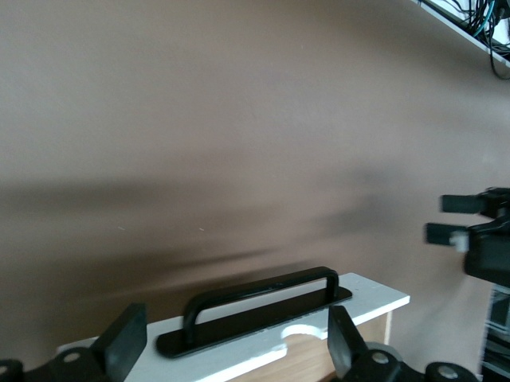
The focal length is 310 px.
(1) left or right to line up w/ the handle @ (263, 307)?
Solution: right
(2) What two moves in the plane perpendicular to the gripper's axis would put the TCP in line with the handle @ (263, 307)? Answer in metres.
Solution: right by 0.02 metres, down by 0.06 metres
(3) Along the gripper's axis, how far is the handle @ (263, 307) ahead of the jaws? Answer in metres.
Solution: 0.13 metres
